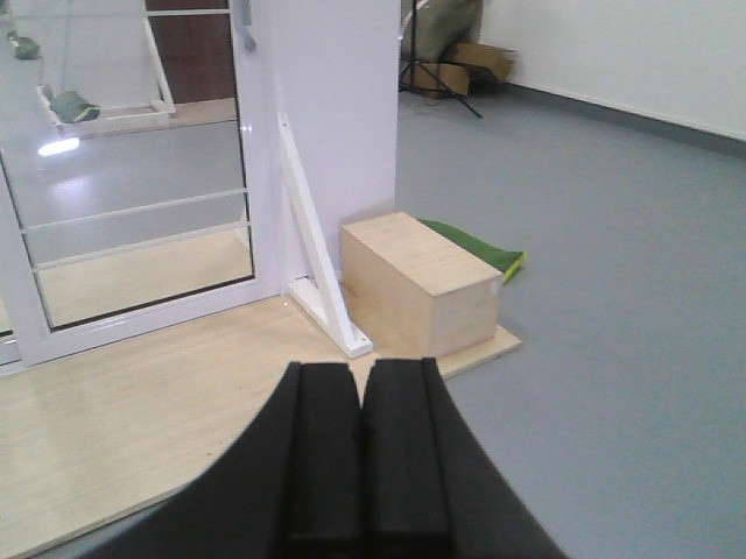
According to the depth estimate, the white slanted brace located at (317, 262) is 1.58 m from the camera.
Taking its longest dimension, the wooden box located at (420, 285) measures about 0.54 m.
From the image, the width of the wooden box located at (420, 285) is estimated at 0.31 m.
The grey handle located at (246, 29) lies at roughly 1.45 m from the camera.
